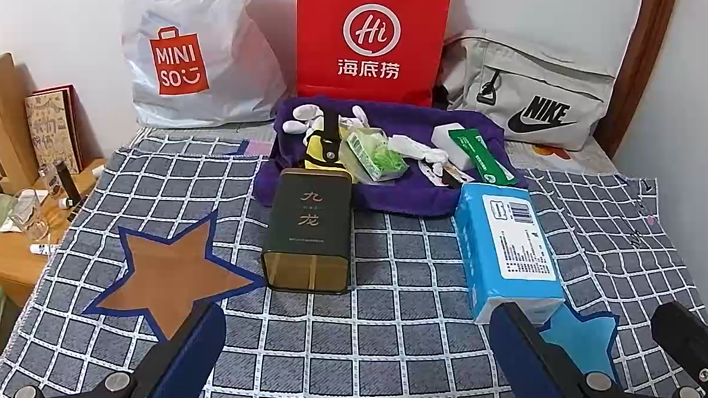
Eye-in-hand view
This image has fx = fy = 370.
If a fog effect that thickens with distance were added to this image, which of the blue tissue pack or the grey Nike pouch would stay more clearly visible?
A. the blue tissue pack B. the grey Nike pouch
A

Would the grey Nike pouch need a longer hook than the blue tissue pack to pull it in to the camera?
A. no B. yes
B

